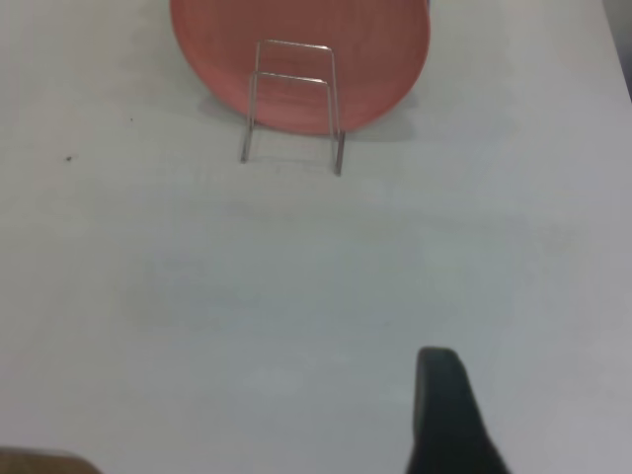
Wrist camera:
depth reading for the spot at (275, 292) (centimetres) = 47.8
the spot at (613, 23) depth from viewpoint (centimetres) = 70.6
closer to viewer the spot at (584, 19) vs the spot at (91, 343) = spot at (91, 343)
